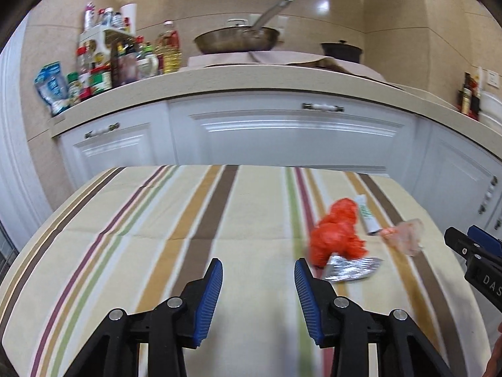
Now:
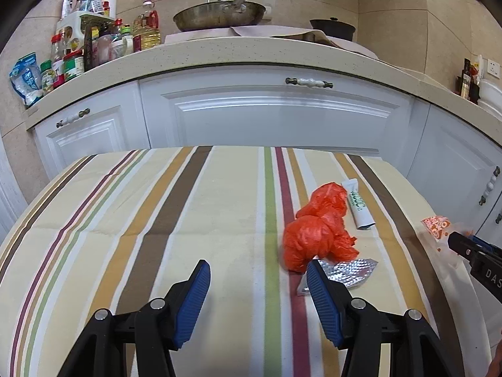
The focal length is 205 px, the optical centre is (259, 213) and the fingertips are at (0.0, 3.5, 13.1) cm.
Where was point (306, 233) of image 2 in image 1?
[328, 235]
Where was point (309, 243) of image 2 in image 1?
[331, 242]
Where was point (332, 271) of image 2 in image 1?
[346, 265]
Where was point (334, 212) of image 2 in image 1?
[347, 221]
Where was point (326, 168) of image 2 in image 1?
[339, 186]
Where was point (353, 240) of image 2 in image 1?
[363, 243]
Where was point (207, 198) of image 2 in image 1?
[240, 209]
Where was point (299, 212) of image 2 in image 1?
[320, 221]
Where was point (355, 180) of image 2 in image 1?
[364, 196]
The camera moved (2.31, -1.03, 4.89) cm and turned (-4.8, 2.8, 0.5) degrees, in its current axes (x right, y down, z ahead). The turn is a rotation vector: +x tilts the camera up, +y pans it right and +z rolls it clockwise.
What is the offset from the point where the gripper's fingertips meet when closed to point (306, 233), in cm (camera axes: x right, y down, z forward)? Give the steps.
Same point in image 1: (328, 235)
Lens distortion: small
Corrected for the turn = (328, 235) rotated by (4.8, -2.8, -0.5) degrees = (317, 217)
Parallax in y = 217 - 233 = -16 px
Pixels from centre = 217 - 213 = 4 px
Depth = (focal length * move down - pixels from centre * move ahead) / parallax = (205 * (-1.03) - 4 * 4.89) / (-16) = (-211.15 - 19.56) / (-16) = -230.71 / (-16) = 14.4 cm
Right of the camera = (x - centre x) * depth / focal length = (306 - 259) * 14.4 / 205 = 3.3 cm
Down from the camera = (y - centre y) * depth / focal length = (233 - 213) * 14.4 / 205 = 1.4 cm
From the fingertips = (right, down, depth) - fingertips = (3.3, 1.4, 14.4) - (0.0, 3.5, 13.1) = (3.3, -2.1, 1.3) cm
If I closed now, would that point be between the fingertips? no
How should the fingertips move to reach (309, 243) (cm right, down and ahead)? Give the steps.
Same point in image 1: (331, 242)
Lens distortion: small
Corrected for the turn = (331, 242) rotated by (4.8, -2.8, -0.5) degrees = (320, 224)
Parallax in y = 224 - 243 = -19 px
Pixels from centre = 224 - 213 = 11 px
Depth = (focal length * move down - pixels from centre * move ahead) / parallax = (205 * (-1.03) - 11 * 4.89) / (-19) = (-211.15 - 53.79) / (-19) = -264.94 / (-19) = 13.9 cm
Right of the camera = (x - centre x) * depth / focal length = (309 - 259) * 13.9 / 205 = 3.4 cm
Down from the camera = (y - centre y) * depth / focal length = (243 - 213) * 13.9 / 205 = 2.0 cm
From the fingertips = (right, down, depth) - fingertips = (3.4, 2.0, 13.9) - (0.0, 3.5, 13.1) = (3.4, -1.5, 0.8) cm
If I closed now, would that point be between the fingertips? maybe
